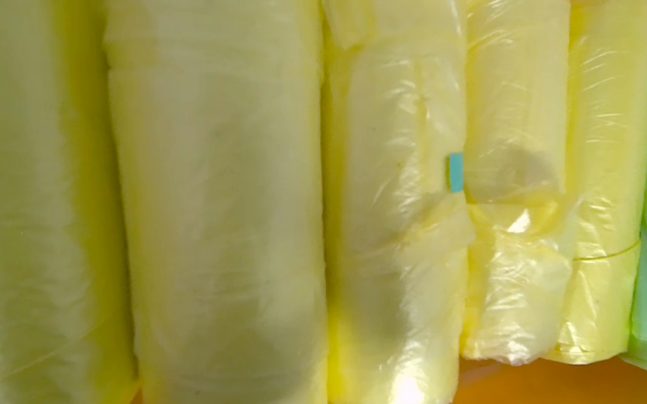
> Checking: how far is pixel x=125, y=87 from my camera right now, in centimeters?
It's 9 centimeters away.
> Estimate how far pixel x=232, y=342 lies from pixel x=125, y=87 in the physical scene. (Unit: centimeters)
The distance is about 5 centimeters.
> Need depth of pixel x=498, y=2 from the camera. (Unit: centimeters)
It's 13 centimeters away.
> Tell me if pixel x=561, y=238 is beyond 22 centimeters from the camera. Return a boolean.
False
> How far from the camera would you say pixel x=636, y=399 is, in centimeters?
Estimated at 19 centimeters.
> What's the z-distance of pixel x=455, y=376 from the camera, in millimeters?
The depth is 130 millimeters.
